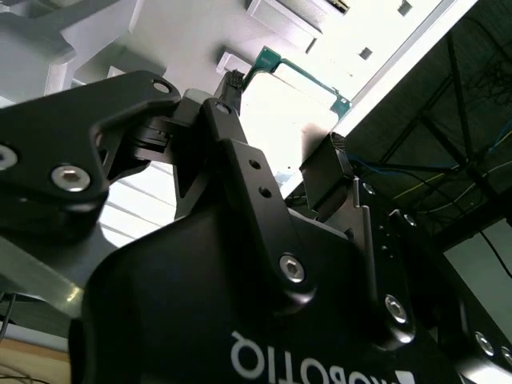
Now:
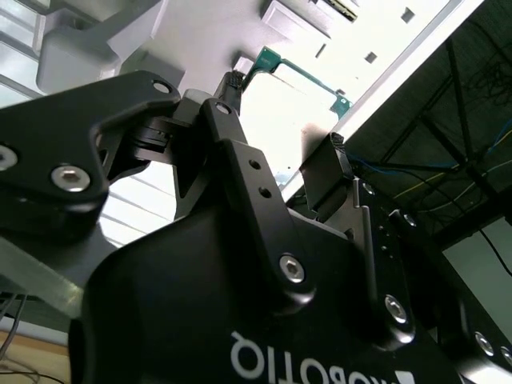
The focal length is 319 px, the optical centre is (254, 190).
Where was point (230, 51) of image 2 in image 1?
[214, 46]
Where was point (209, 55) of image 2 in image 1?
[192, 51]
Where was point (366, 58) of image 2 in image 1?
[361, 54]
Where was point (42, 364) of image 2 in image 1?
[35, 368]
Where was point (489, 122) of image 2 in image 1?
[489, 121]
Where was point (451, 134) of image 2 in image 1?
[451, 134]
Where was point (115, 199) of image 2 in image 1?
hidden
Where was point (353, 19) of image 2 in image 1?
[344, 11]
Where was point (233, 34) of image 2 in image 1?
[217, 28]
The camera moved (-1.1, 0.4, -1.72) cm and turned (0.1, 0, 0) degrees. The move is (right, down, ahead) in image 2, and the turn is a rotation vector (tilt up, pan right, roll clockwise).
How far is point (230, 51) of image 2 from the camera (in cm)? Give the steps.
Same point in image 1: (214, 46)
Lens distortion: small
Corrected for the turn = (214, 46) rotated by (-0.1, 0, 0) degrees = (214, 47)
Shift in x = 214 - 230 = -16 px
Pixels from centre = 214 - 254 = -40 px
Depth = (focal length * move right - pixels from centre * move ahead) / shift = (319 * (-1.1) - (-40) * (-1.72)) / (-16) = (-350.9 - 68.8) / (-16) = -419.7 / (-16) = 26.2 cm
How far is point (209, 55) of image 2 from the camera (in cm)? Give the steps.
Same point in image 1: (192, 51)
Lens distortion: small
Corrected for the turn = (192, 51) rotated by (-0.1, 0, 0) degrees = (192, 52)
Shift in x = 192 - 209 = -17 px
Pixels from centre = 192 - 254 = -62 px
Depth = (focal length * move right - pixels from centre * move ahead) / shift = (319 * (-1.1) - (-62) * (-1.72)) / (-17) = (-350.9 - 106.64) / (-17) = -457.54 / (-17) = 26.9 cm
